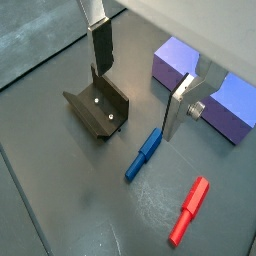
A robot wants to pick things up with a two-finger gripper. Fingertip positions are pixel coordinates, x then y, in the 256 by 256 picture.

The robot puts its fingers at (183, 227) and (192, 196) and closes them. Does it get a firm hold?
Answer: No

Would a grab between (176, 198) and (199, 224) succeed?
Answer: Yes

